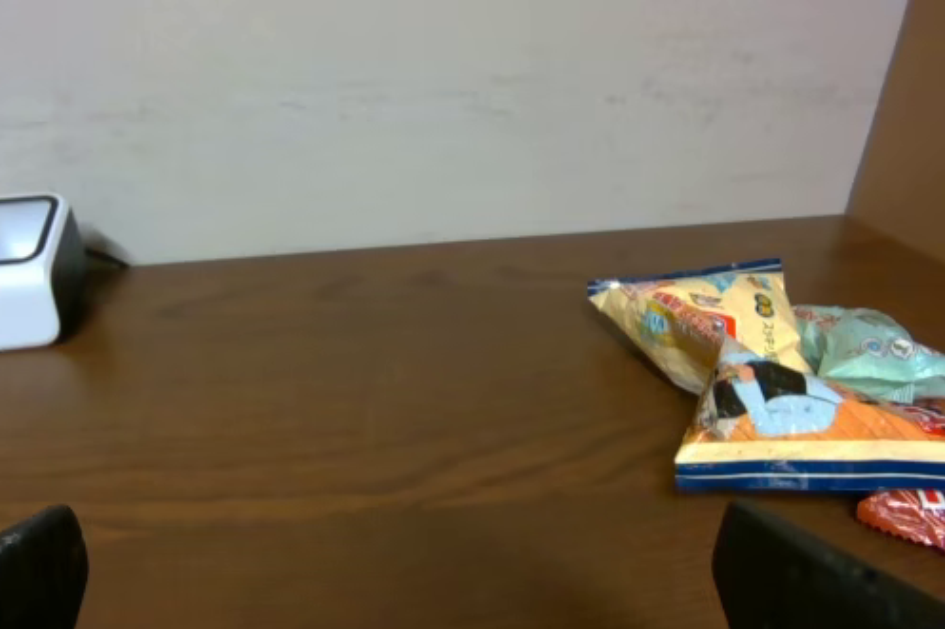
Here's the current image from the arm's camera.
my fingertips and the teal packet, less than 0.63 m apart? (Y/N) Y
